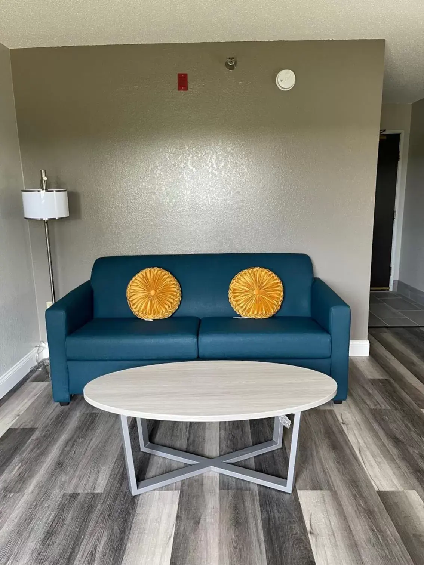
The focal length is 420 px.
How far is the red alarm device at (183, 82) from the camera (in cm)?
307.6
